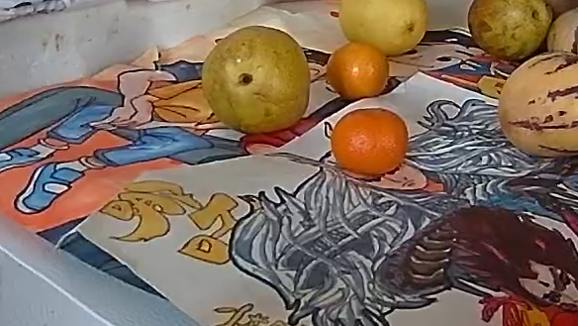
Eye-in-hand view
Would the striped melon-like fruit @ (550, 102) have to move leftward in the image to sit directly above or below the large green-yellow fruit @ (253, 75)?
=> Yes
Horizontally speaking, is the striped melon-like fruit @ (550, 102) between the large green-yellow fruit @ (253, 75) and the left edge of the image?
=> No
